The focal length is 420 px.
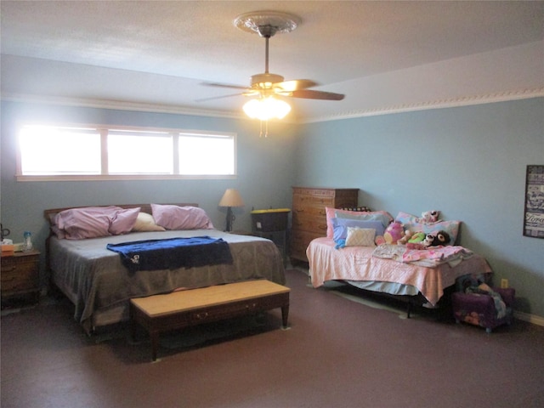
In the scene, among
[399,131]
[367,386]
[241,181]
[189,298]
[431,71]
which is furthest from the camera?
[241,181]

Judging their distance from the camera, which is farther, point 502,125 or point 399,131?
point 399,131

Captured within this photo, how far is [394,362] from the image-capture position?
10.7ft

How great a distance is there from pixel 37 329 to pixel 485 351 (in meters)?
3.91

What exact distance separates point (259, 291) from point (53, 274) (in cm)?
233

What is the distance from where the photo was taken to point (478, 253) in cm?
452

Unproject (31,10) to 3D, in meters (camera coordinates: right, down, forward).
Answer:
(-1.60, -1.29, 2.81)

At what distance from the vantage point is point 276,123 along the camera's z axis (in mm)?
6711

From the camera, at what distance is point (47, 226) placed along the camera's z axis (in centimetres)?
483

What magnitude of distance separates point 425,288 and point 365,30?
2360mm

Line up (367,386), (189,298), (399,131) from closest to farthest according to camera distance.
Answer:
(367,386) → (189,298) → (399,131)

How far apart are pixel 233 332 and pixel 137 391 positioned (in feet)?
3.77

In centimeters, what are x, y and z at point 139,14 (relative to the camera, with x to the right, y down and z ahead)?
(-90, -129, 287)

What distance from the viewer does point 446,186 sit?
15.8 ft

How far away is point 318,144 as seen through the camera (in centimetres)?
654

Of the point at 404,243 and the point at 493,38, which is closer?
the point at 493,38

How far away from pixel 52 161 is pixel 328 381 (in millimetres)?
3946

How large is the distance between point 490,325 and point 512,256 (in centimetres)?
84

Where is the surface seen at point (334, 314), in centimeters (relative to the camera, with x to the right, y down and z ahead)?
(64, 114, 432)

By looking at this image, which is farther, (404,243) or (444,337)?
(404,243)

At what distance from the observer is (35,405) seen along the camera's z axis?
2.61m

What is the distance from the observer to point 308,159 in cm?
673

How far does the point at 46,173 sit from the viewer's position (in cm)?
486
